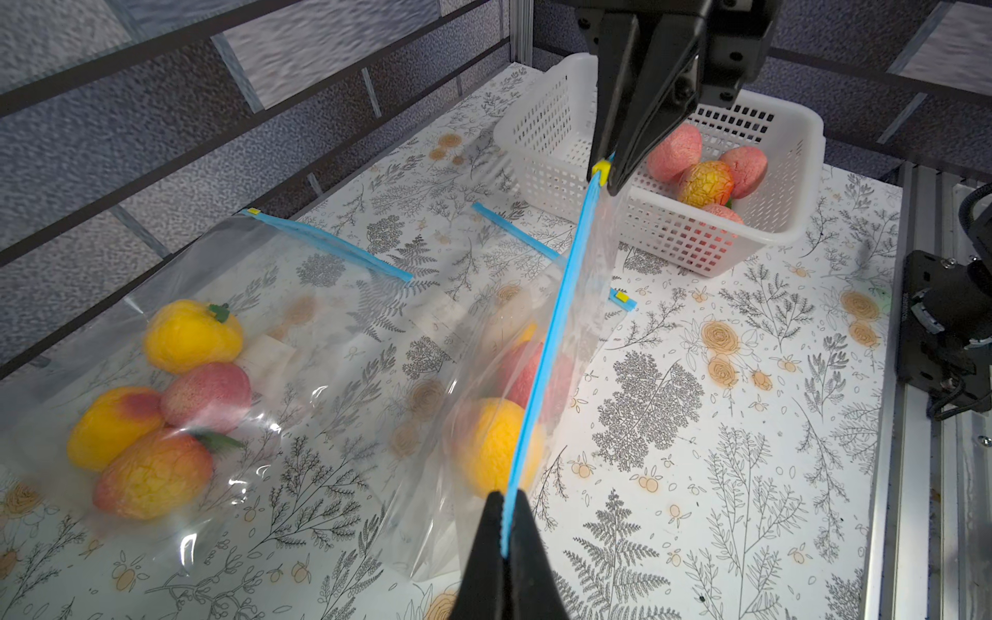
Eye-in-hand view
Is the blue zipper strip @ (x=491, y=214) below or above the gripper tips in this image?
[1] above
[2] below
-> 1
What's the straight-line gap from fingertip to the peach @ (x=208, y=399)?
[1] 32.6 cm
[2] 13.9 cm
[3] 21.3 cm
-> 1
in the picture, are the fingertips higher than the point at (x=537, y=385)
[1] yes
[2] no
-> 2
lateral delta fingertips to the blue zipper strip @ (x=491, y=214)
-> left by 1.4 cm
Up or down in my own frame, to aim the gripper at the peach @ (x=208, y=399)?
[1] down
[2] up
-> 1
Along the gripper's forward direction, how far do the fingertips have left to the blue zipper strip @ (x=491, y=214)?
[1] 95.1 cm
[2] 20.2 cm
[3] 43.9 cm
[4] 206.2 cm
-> 3
